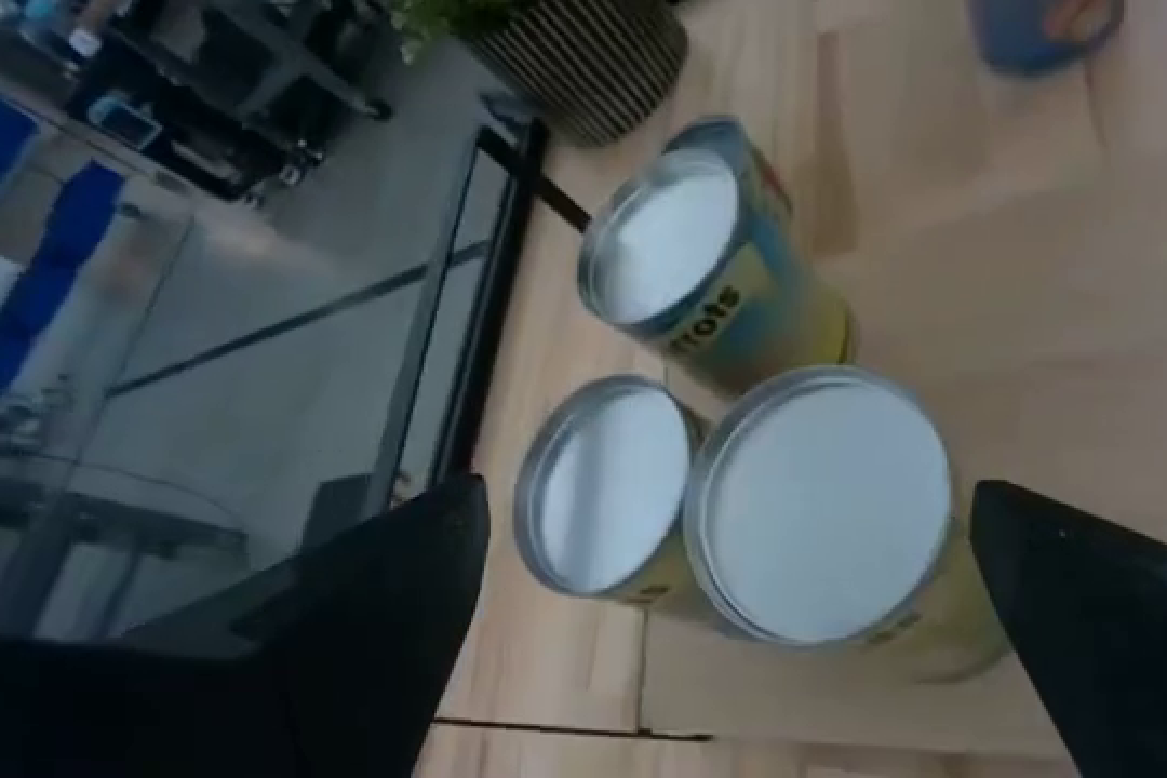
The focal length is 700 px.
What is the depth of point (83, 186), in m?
3.529
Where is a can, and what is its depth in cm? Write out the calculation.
Location: (830, 550)
Endpoints: (699, 581), (952, 500)
Size in the image = √((952 - 699)² + (581 - 500)²) = 266 px
Physical size ≈ 6.3 cm
Distance from the camera = focal length × physical size / size in the image = 700 × 6.3 / 266 = 16.6 cm
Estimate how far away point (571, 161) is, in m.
0.572
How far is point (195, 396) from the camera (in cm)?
313.9
